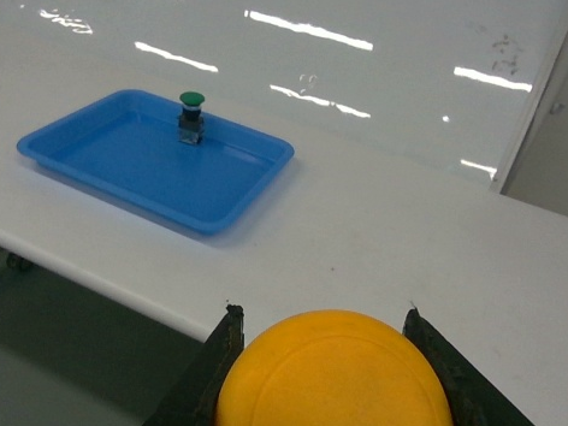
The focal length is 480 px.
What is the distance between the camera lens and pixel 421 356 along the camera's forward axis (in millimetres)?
81

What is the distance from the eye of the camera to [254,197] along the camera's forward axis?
63.1 cm

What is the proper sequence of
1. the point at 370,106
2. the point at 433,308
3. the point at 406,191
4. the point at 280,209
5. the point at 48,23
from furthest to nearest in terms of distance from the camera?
the point at 48,23, the point at 370,106, the point at 406,191, the point at 280,209, the point at 433,308

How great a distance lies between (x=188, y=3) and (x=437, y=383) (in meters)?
0.975

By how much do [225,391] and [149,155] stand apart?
0.685 m

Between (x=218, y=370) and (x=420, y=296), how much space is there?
1.765 ft

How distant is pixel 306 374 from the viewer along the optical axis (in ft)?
0.239

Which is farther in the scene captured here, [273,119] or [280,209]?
[273,119]

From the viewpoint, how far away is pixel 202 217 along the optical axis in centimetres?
62.6

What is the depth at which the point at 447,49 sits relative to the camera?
31.85 inches

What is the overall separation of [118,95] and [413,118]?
0.502 meters

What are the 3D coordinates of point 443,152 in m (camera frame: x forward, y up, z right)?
(0.837, 0.105, 0.275)

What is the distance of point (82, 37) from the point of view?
3.306ft

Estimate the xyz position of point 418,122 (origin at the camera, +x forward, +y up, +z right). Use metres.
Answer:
(0.840, 0.157, 0.232)

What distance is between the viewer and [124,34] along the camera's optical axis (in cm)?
97.9

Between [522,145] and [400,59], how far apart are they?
249 millimetres

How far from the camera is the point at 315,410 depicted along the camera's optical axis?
70 millimetres

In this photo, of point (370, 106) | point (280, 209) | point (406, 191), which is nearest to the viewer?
point (280, 209)

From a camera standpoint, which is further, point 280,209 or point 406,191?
point 406,191

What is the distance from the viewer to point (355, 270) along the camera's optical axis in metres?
0.600

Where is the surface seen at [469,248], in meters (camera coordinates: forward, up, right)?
(0.675, -0.050, 0.259)

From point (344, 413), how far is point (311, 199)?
2.084ft

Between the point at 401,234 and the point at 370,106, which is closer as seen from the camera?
the point at 401,234
